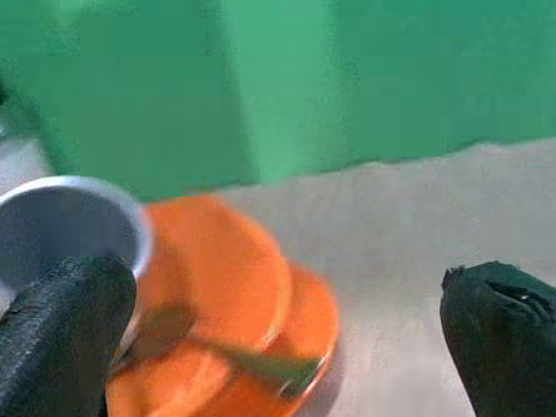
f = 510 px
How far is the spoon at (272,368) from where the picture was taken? ~8.7 inches.
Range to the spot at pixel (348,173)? ~17.5 inches.
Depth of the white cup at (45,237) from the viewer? ~9.6 inches.
